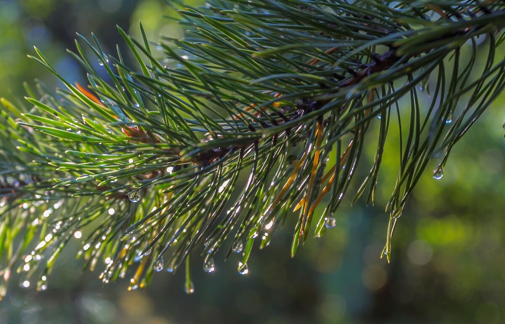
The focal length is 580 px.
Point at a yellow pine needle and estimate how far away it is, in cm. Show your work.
Location: (313, 171)
Endpoints: (298, 239), (320, 122)
Apparent size = sqrt((320 - 298)**2 + (239 - 122)**2) = 119 px
True size ~ 4.6 cm
Distance from the camera = focal length * true size / apparent size = 580 * 4.6 / 119 = 22.4 cm
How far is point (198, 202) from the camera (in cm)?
23.4
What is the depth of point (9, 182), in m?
0.294
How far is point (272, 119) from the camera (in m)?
0.217
